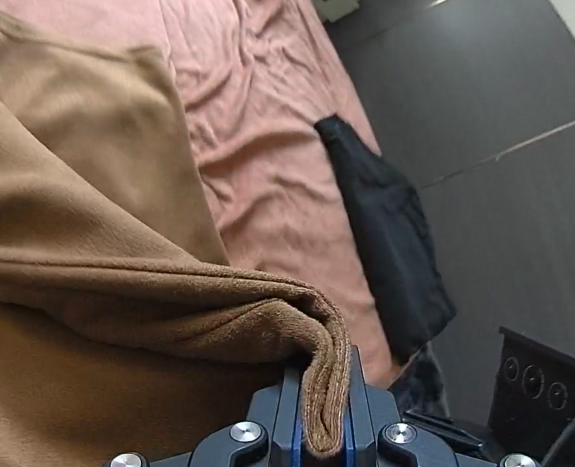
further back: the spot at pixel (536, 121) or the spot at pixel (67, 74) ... The spot at pixel (536, 121)
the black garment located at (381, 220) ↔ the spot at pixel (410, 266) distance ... 0.08m
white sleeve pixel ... Not in frame
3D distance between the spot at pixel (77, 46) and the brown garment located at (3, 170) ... 0.16m
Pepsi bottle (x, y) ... No Pepsi bottle in view
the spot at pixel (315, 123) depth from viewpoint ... 0.53m
